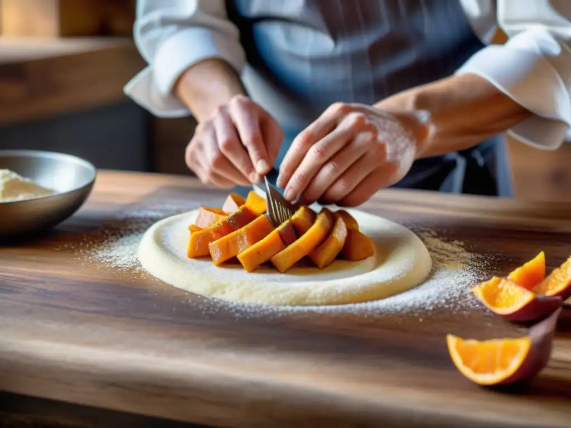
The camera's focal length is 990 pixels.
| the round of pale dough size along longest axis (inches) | 10.6 |
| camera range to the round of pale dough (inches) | 35.7 |
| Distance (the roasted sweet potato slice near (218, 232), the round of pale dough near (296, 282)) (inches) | 4.1 |
